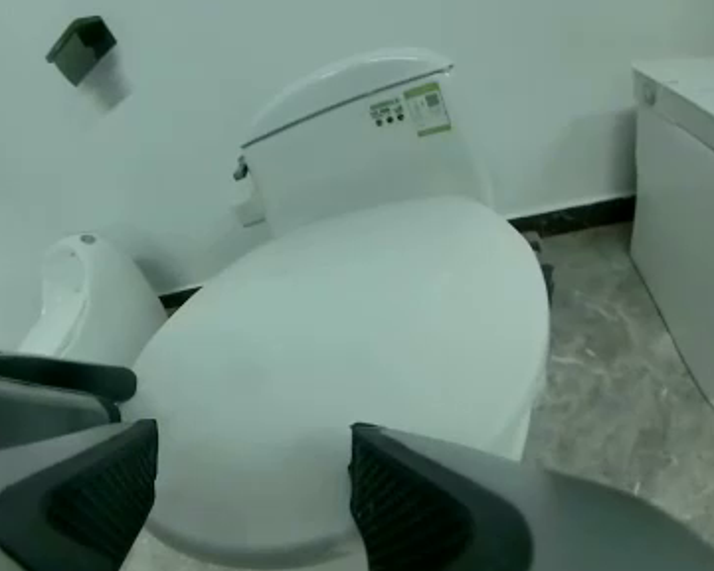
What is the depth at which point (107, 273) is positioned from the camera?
0.722 m

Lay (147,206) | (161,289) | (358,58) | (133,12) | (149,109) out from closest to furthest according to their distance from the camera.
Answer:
(358,58), (133,12), (149,109), (147,206), (161,289)

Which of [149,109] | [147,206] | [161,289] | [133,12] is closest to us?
[133,12]

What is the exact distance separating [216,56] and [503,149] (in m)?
0.772

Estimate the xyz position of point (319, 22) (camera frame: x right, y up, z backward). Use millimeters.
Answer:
(-40, 591, -544)

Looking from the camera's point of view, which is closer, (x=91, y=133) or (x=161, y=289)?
(x=91, y=133)

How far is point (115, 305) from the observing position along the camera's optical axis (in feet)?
2.401

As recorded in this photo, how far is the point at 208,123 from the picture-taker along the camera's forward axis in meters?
0.691

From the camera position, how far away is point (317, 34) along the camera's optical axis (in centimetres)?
56.3

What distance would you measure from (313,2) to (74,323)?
107.7 centimetres

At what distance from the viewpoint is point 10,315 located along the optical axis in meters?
0.788

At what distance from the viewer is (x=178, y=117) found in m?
0.667

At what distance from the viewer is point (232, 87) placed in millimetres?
631

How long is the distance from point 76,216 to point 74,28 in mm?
841

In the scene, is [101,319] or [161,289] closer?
[101,319]

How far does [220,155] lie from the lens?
76.1cm

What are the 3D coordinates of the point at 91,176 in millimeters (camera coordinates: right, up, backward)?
(-953, 417, -766)

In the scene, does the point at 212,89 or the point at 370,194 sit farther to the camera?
the point at 212,89

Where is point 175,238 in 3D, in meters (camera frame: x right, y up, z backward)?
(-0.684, 0.184, -0.981)

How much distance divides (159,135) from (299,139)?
23.15 inches

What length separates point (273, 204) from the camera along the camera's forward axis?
52.6cm

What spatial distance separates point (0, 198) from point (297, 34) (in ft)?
5.339

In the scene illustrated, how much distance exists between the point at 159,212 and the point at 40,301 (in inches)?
36.91
